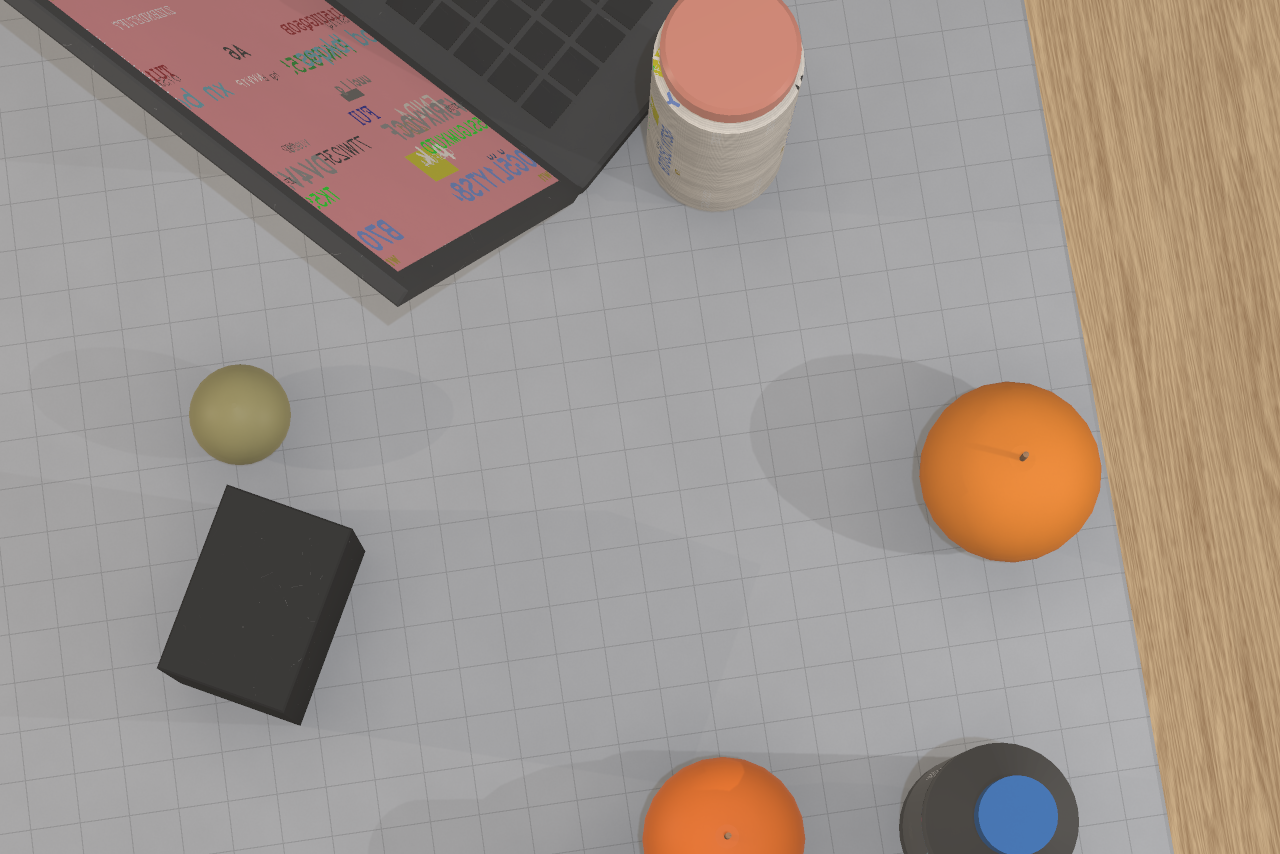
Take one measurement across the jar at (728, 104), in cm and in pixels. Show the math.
Actual size ≈ 5.8 cm
Opposite edges: (650, 98), (794, 109)
Size in the image = sqrt((794 - 650)^2 + (109 - 98)^2) = 144 px
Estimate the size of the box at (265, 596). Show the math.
Actual size ≈ 8.1 cm
Opposite edges: (227, 699), (298, 510)
Size in the image = sqrt((298 - 227)^2 + (699 - 510)^2) = 202 px
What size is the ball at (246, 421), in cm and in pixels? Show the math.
Actual size ≈ 4.2 cm
Opposite edges: (204, 379), (275, 449)
Size in the image = sqrt((275 - 204)^2 + (449 - 379)^2) = 100 px
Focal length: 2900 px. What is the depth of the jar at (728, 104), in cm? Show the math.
Depth = focal length * actual size / size in the image = 2900 * 5.8 / 144 = 116.8 cm
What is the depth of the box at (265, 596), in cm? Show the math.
Depth = focal length * actual size / size in the image = 2900 * 8.1 / 202 = 116.3 cm
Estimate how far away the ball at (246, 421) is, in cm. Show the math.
Depth = focal length * actual size / size in the image = 2900 * 4.2 / 100 = 121.8 cm
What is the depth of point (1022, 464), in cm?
118.6
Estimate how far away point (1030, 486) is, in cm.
118.6
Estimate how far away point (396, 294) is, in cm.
108.6
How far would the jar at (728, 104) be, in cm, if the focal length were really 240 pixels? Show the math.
Depth = focal length * actual size / size in the image = 240 * 5.8 / 144 = 9.7 cm
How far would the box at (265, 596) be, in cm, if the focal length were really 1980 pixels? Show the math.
Depth = focal length * actual size / size in the image = 1980 * 8.1 / 202 = 79.4 cm
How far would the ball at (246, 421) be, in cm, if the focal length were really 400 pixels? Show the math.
Depth = focal length * actual size / size in the image = 400 * 4.2 / 100 = 16.8 cm
